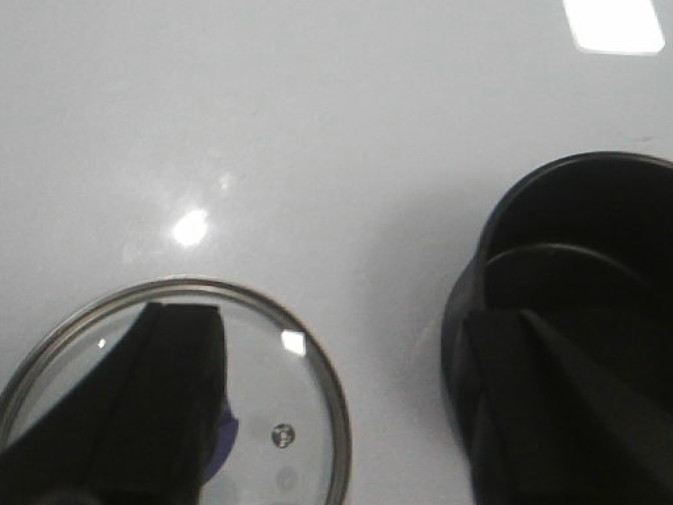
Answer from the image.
- closer to camera (the point at <141, 430> vs the point at <319, 106>): point at <141, 430>
- viewer distance to the point at <430, 251> (centimeters): 39
- the point at <1, 96> z-depth (centimeters): 40
- estimated depth of the point at <611, 26> (centimeters): 50
- camera depth of the point at <534, 442> (centimeters): 9
- the point at <576, 192> observed depth (centimeters): 34
- the point at <611, 26>–the point at <1, 96> distance (centimeters): 44
